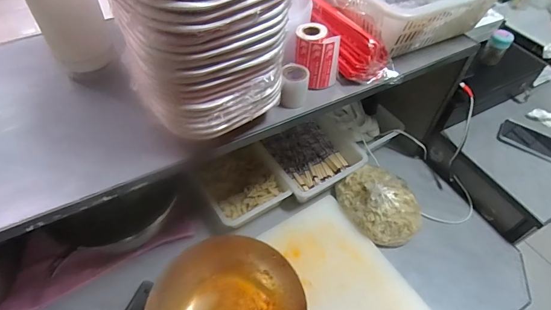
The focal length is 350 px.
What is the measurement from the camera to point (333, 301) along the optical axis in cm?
68.2

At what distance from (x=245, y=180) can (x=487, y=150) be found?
56.3 centimetres

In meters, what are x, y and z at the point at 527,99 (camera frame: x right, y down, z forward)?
(0.655, -0.145, 0.915)

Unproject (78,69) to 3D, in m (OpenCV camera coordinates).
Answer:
(-0.307, -0.134, 0.543)

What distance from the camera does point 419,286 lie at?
2.321 ft

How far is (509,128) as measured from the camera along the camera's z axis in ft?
2.81

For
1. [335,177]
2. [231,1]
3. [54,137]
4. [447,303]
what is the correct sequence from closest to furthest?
[231,1] < [54,137] < [447,303] < [335,177]

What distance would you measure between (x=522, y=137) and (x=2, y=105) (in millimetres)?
1067

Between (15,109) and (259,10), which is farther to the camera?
(15,109)

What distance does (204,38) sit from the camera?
0.33 metres

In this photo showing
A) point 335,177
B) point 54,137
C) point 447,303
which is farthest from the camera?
point 335,177

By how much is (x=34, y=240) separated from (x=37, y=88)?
30.3 centimetres

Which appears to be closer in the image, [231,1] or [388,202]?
[231,1]

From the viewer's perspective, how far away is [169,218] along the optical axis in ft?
2.42

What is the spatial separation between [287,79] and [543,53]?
138.0 cm

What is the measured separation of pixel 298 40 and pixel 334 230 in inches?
16.38

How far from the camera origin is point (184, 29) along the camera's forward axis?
318mm

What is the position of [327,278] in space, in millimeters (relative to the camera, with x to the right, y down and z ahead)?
(104, 248, 702)

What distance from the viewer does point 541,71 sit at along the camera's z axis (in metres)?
0.92

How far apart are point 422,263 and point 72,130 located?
71.4 centimetres

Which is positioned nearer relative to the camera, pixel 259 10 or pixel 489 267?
pixel 259 10

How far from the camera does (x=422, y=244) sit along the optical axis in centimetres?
76.7

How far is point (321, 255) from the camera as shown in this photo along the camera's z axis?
0.72 m
